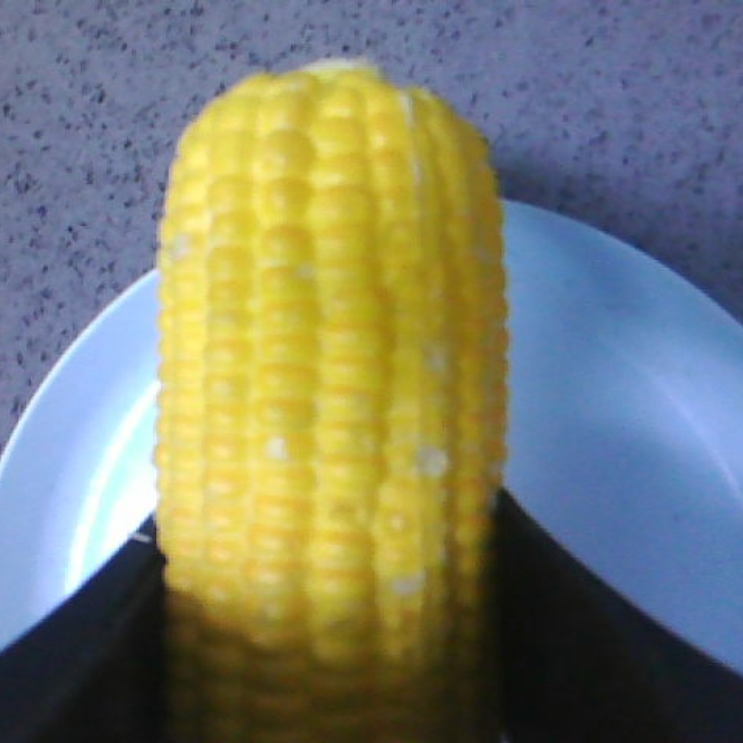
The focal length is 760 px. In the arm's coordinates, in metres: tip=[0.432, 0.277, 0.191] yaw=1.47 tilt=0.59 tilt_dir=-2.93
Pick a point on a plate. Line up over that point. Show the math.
Plate: at (663, 441)
Where the gripper would land: (339, 562)
Offset right in the image ≈ 0.058 m
Offset up in the image ≈ 0.021 m
Image right, in the arm's axes = (cos(yaw), sin(yaw)) = (cos(1.47), sin(1.47)) = (0.101, 0.995)
Image up, in the arm's axes = (-sin(yaw), cos(yaw)) = (-0.995, 0.101)
Move = offset right × image right + offset up × image up = 0.058 × (0.101, 0.995) + 0.021 × (-0.995, 0.101) = (-0.015, 0.060) m
Goal = tip + move = (0.432, 0.277) + (-0.015, 0.060) = (0.417, 0.337) m
Length of the move = √((-0.015)² + 0.060²) = 0.062 m
Lined up already (within 0.02 m)? 0.062 ≥ 0.02, so no
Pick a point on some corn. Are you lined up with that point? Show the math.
Corn: at (330, 449)
Where the gripper would land: (339, 562)
Offset right in the image ≈ 0.005 m
Offset up in the image ≈ 0.016 m
Image right, in the arm's axes = (cos(yaw), sin(yaw)) = (cos(1.47), sin(1.47)) = (0.101, 0.995)
Image up, in the arm's axes = (-sin(yaw), cos(yaw)) = (-0.995, 0.101)
Move = offset right × image right + offset up × image up = 0.005 × (0.101, 0.995) + 0.016 × (-0.995, 0.101) = (-0.015, 0.007) m
Goal = tip + move = (0.432, 0.277) + (-0.015, 0.007) = (0.417, 0.284) m
Length of the move = √((-0.015)² + 0.007²) = 0.017 m
Lined up (within 0.02 m)? 0.017 < 0.02, so yes
